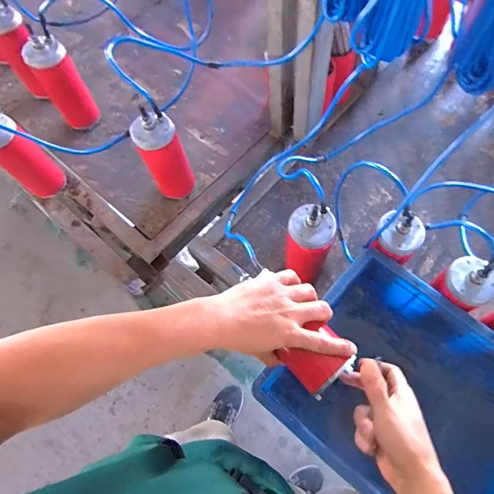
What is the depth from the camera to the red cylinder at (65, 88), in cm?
76.4
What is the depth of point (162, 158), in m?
0.658
